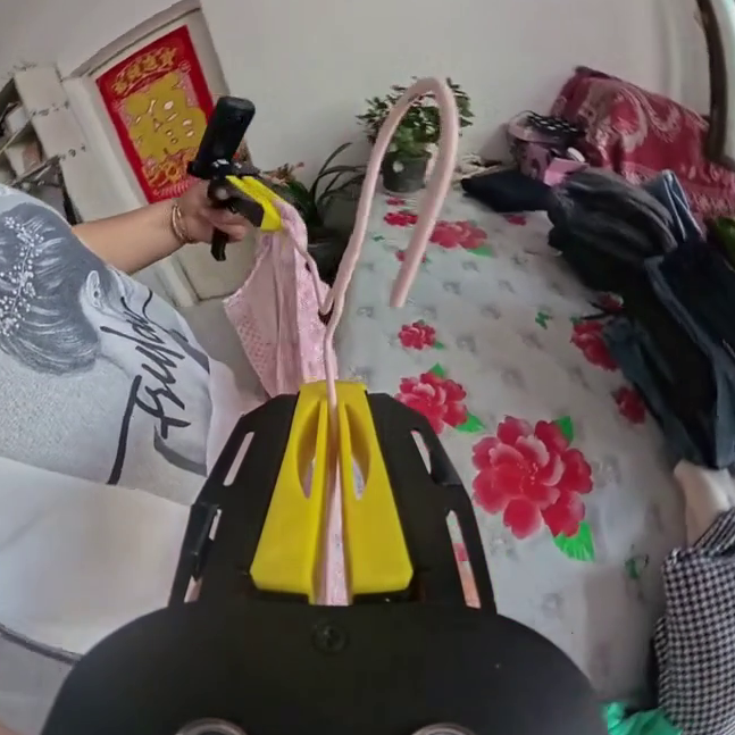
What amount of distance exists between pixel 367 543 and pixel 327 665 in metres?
0.03

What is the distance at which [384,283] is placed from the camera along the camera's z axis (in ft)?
2.17

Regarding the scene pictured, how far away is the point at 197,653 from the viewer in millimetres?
34

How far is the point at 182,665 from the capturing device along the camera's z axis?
31mm

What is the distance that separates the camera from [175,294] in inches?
63.36

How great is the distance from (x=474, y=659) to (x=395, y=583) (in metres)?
0.02

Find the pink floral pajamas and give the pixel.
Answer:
(280, 323)

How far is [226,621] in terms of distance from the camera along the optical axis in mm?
40

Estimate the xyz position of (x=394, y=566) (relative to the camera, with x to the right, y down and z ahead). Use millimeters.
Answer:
(7, 41, 59)

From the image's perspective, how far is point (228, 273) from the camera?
1.60 metres

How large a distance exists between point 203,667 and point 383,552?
0.04m

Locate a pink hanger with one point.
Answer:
(443, 164)

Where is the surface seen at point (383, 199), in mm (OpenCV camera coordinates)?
(65, -552, 982)

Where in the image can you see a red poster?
(151, 113)

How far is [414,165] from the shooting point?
93.2 centimetres

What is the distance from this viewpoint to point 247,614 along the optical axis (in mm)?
42
